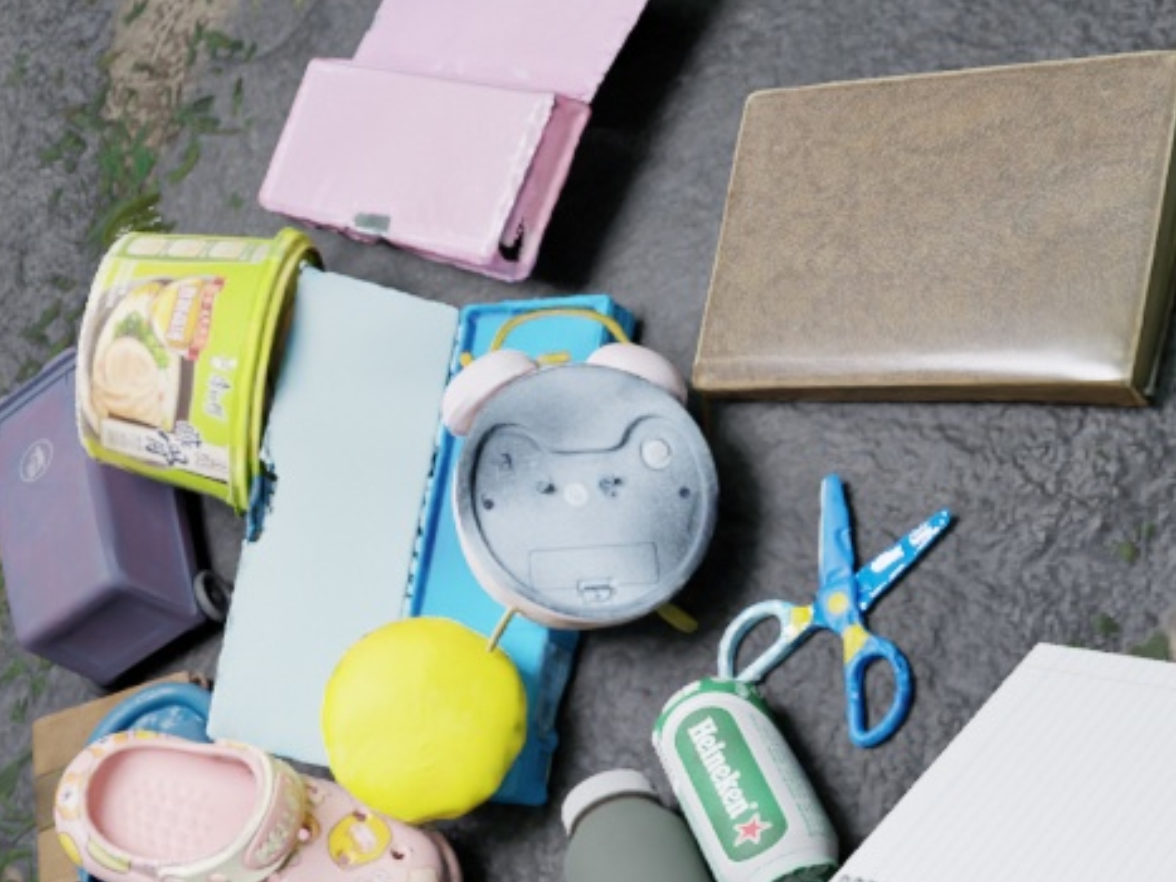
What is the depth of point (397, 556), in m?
1.077
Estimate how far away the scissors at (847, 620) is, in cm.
100.5
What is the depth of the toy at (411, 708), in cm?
104.0
